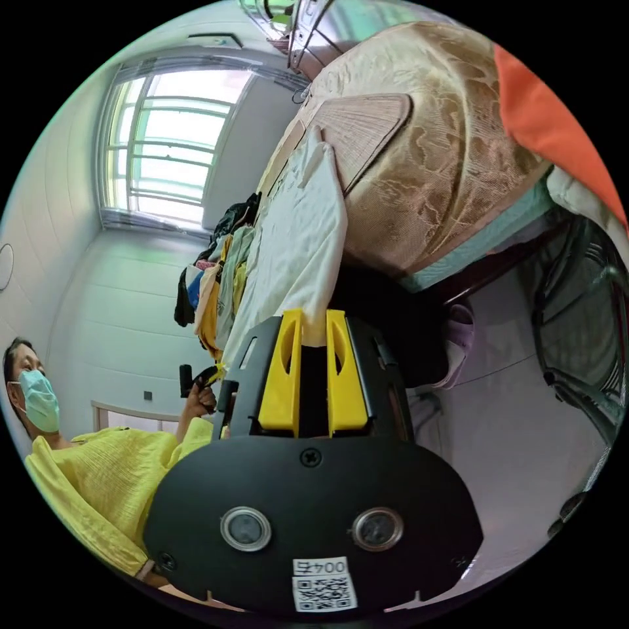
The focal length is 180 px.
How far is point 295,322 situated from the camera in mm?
104

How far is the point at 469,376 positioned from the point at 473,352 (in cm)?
8.0

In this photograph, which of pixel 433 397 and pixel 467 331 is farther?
pixel 433 397

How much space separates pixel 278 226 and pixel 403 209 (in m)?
0.401

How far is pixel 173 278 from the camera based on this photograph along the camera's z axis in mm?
2169

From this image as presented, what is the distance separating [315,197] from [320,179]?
42mm

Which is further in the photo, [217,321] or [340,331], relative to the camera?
[217,321]

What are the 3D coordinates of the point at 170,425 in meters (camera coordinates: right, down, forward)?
(-1.603, 1.202, 1.454)

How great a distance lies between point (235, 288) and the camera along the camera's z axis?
0.840 metres

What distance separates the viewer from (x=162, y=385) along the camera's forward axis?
1.631 metres

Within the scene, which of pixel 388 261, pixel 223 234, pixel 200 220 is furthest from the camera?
pixel 200 220

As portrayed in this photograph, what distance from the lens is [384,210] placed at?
18.3cm

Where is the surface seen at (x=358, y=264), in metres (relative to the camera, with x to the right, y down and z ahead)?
(0.068, -0.080, 0.259)

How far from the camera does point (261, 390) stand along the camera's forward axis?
0.227ft

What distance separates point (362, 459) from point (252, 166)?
262.1 cm

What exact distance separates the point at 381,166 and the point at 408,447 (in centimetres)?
24.9

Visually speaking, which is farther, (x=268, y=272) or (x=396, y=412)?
(x=268, y=272)

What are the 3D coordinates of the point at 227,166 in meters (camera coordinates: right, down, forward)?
(-1.046, -1.854, 1.638)

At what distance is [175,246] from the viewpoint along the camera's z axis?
2318 mm

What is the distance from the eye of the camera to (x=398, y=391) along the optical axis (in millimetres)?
68

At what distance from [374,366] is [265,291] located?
0.401m

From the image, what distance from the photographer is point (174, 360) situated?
6.062 feet

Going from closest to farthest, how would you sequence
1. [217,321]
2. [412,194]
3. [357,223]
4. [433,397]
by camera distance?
[412,194]
[357,223]
[433,397]
[217,321]
